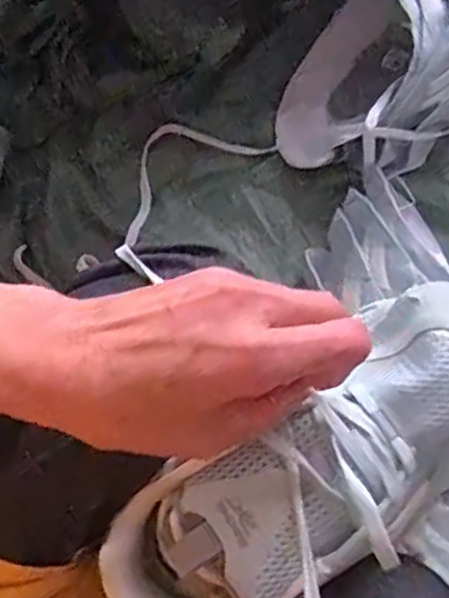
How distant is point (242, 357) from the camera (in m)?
0.260

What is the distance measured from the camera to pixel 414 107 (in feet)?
2.519

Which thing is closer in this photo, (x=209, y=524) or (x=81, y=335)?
(x=81, y=335)

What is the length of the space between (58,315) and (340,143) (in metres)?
0.580

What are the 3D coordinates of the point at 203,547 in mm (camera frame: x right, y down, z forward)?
(-10, 114, 320)

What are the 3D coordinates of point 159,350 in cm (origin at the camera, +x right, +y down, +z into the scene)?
(-2.5, 2.0, 26.9)

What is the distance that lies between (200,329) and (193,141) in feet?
1.968

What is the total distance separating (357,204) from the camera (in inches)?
29.27

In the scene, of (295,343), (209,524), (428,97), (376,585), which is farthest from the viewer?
(428,97)

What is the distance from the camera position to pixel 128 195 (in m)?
0.847

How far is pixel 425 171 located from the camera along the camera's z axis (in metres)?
0.806

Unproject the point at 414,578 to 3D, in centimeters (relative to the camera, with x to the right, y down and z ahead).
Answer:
(9.9, 14.6, 36.5)

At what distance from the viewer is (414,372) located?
343 millimetres

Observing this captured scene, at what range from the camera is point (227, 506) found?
1.063 ft

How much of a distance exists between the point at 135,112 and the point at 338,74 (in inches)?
10.02

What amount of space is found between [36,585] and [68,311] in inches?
6.33

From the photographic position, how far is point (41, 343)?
272 millimetres

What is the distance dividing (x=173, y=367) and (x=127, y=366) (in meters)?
0.018

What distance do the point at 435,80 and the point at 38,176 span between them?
0.463m

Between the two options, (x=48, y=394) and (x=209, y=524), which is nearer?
(x=48, y=394)

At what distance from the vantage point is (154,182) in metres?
0.845

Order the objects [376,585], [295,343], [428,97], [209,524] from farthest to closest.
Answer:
[428,97] > [376,585] > [209,524] > [295,343]

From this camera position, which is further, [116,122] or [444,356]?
[116,122]
